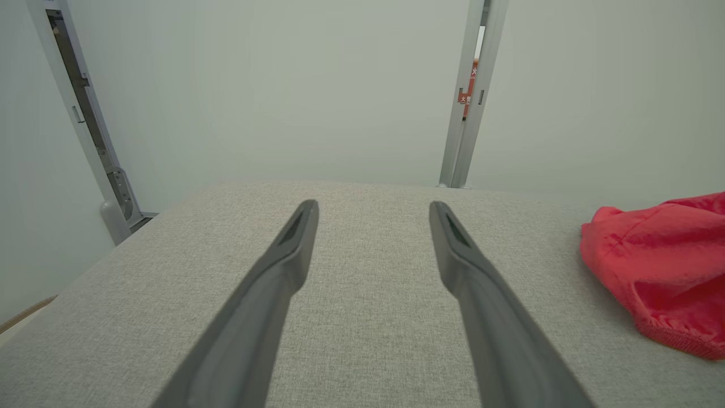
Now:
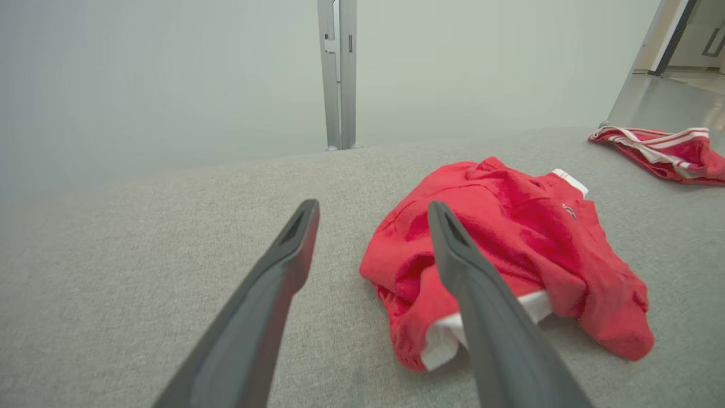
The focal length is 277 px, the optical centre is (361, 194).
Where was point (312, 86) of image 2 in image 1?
[438, 129]
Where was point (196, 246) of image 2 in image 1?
[366, 241]
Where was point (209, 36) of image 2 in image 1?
[366, 81]
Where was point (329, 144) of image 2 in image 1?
[441, 181]
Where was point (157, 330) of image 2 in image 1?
[349, 293]
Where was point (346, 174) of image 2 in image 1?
[477, 211]
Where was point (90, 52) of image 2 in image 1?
[279, 84]
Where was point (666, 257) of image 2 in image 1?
out of view
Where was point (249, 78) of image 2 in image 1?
[387, 117]
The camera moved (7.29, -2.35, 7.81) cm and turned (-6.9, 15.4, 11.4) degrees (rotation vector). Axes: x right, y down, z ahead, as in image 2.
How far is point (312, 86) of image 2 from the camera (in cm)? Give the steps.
In image 1: (438, 129)
Lens distortion: small
With the camera's turn undone = (438, 129) rotated by (6.9, -15.4, -11.4) degrees = (346, 88)
Parallax in x = 346 − 312 = 34 px
Pixels from centre = 346 − 361 = -15 px
Depth = (focal length × move right − pixels from centre × move ahead) / parallax = (277 × 7.29 − (-15) × 7.81) / 34 = (2019.33 − (-117.15)) / 34 = 2136.48 / 34 = 62.8 cm
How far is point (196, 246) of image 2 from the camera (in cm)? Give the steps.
In image 1: (366, 241)
Lens distortion: small
With the camera's turn undone = (366, 241) rotated by (6.9, -15.4, -11.4) degrees = (297, 214)
Parallax in x = 297 − 196 = 101 px
Pixels from centre = 297 − 361 = -64 px
Depth = (focal length × move right − pixels from centre × move ahead) / parallax = (277 × 7.29 − (-64) × 7.81) / 101 = (2019.33 − (-499.84)) / 101 = 2519.17 / 101 = 24.9 cm
